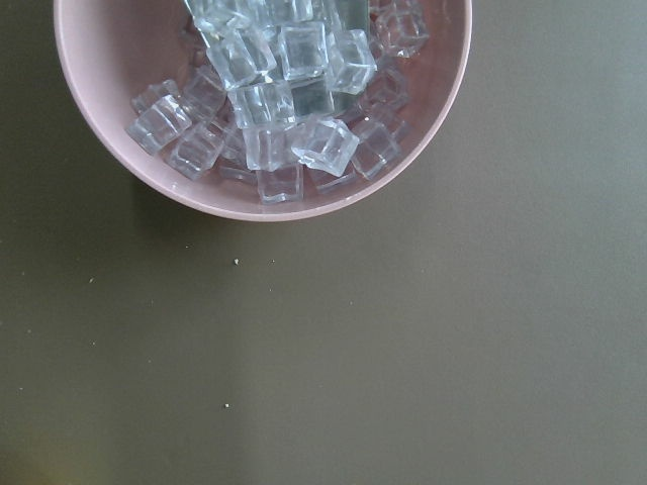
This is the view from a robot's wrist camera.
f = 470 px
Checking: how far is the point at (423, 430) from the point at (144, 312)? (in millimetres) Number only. 211
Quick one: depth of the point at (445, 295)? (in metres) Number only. 0.328
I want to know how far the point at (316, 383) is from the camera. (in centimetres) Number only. 32.6
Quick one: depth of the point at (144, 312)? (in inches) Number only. 12.6
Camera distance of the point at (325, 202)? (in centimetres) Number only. 23.5
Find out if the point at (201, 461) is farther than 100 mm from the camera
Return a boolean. True
